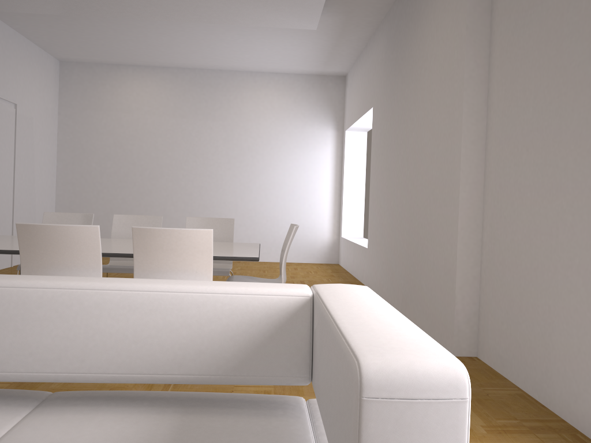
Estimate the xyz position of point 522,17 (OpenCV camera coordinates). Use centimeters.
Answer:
(147, -125, 332)

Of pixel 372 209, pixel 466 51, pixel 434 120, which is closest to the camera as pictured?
pixel 466 51

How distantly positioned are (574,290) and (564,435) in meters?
0.72

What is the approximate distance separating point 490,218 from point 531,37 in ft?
4.05

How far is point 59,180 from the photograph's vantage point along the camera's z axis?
30.2 feet

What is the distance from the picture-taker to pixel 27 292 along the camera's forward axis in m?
1.37

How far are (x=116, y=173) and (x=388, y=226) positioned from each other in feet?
18.2

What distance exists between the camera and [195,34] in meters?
7.42

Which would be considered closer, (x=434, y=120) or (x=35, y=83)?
(x=434, y=120)

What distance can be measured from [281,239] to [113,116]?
12.4 ft

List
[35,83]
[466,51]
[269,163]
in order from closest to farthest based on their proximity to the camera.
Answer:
[466,51] → [35,83] → [269,163]

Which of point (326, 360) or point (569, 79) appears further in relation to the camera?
point (569, 79)

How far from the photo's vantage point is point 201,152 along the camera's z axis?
9.38 metres

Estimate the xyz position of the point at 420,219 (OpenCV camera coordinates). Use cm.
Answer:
(115, 8, 471)

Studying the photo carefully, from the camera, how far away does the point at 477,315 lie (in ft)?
12.5

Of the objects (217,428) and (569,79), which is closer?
(217,428)

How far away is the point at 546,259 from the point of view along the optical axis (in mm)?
2937

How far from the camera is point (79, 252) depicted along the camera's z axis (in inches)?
119

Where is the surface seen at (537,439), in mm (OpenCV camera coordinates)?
(1162, 1103, 2463)

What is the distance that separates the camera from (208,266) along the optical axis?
310cm

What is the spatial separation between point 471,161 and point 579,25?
127cm

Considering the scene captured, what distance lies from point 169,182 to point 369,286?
4.42 metres

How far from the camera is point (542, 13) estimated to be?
3074 mm
